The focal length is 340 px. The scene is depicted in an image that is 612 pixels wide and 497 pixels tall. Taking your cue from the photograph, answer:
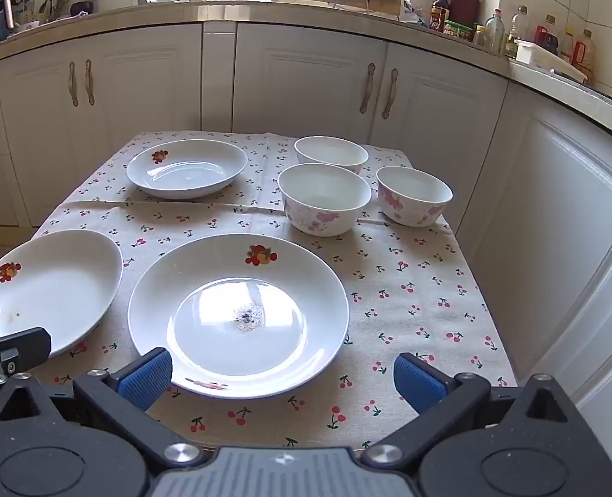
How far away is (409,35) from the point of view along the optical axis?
0.69 metres

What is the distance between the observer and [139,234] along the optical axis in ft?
1.23

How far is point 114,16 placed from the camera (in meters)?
0.62

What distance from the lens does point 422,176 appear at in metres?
0.48

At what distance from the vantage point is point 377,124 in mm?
882

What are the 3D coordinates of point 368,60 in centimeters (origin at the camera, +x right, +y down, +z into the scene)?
(16.4, -47.9, 77.6)

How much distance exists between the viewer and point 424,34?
2.245 ft

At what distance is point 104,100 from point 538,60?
1.25 meters

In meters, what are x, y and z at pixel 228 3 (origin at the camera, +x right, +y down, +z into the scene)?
(-0.167, -0.572, 0.639)

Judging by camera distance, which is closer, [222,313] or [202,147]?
[222,313]

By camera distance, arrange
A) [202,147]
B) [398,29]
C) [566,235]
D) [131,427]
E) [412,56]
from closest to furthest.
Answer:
[131,427], [202,147], [566,235], [398,29], [412,56]

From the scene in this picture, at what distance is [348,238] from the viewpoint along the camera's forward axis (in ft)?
1.35

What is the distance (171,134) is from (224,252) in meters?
0.43

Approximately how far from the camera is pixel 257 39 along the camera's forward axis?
2.423 ft

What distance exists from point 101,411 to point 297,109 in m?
0.90

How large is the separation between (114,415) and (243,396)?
15.4 cm

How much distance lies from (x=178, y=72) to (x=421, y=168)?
0.72 meters

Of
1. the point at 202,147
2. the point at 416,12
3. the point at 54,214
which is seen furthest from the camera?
the point at 416,12

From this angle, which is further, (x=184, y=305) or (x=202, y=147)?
(x=202, y=147)

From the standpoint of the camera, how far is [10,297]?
0.861 ft

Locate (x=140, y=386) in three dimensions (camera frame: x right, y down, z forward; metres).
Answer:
(-0.052, 0.043, 0.094)

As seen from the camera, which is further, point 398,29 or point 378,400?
point 398,29

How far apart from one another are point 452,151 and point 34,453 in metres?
1.06
